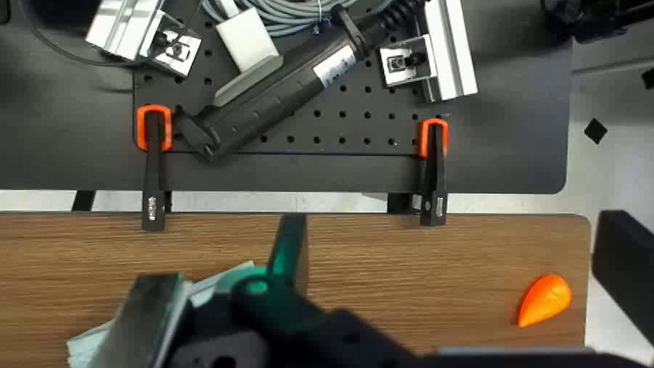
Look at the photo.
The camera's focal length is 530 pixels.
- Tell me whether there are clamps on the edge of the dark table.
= Yes, there are.
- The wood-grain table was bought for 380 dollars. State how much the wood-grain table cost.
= The wood-grain table cost 380 dollars.
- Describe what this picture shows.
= A view from above shows a dark table with clamps, metal brackets and a black tool-like device next to a brown wood-grain table holding an orange carrot-shaped object and a pale cloth, with dark gripper parts in the foreground.
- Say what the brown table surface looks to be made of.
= It looks to be made of wood or a wood-look laminate.
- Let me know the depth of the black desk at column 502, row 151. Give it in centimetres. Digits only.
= 56.7
